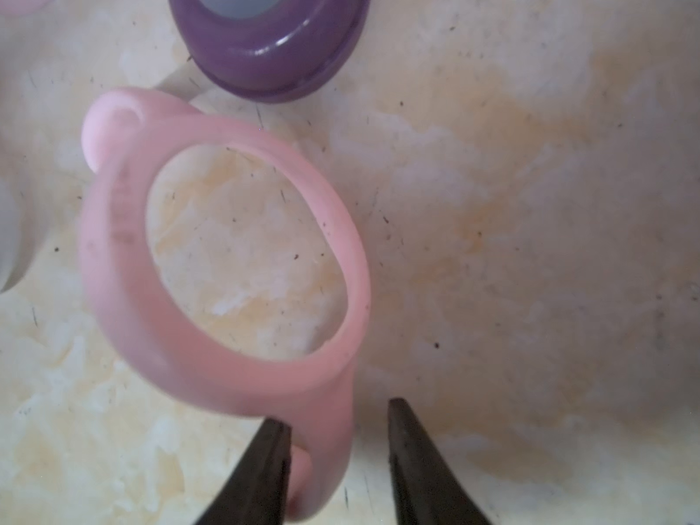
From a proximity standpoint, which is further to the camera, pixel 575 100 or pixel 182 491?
pixel 182 491

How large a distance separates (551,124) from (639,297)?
0.056 metres

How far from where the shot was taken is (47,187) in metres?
0.125

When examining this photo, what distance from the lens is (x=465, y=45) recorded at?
9.5 cm

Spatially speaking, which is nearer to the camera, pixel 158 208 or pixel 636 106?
pixel 636 106

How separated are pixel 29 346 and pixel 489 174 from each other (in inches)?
8.27

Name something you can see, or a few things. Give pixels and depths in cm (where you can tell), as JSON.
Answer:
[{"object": "pink two-handled ring", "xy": [232, 386]}, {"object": "purple collar", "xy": [269, 55], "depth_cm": 8.8}]

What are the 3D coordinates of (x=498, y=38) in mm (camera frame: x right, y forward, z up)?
(47, 94, 66)

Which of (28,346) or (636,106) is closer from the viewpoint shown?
(636,106)

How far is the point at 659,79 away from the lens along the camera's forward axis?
3.49 inches

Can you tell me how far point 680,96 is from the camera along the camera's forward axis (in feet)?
0.289

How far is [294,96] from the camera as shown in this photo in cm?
10.1

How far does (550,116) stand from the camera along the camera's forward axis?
0.307ft

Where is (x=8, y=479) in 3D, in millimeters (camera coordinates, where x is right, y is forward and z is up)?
(-169, 139, -100)

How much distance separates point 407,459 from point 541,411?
5.7cm

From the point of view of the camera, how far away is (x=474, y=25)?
9.4cm

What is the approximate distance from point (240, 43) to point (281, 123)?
0.084ft

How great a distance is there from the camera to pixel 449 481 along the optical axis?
66 millimetres
